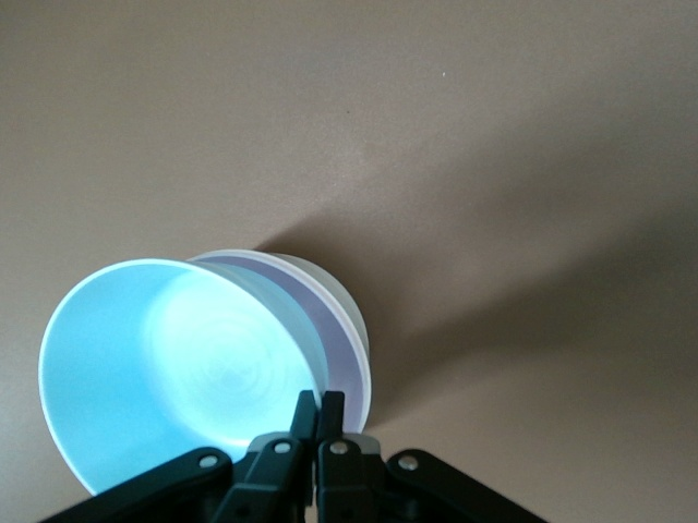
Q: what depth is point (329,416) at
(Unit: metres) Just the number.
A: 0.138
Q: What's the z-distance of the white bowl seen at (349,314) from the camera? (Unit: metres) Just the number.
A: 0.209
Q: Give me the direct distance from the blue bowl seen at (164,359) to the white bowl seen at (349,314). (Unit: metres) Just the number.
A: 0.092
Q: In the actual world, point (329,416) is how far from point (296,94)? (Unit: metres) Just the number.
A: 0.156
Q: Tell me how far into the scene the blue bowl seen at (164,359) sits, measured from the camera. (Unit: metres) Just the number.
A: 0.202
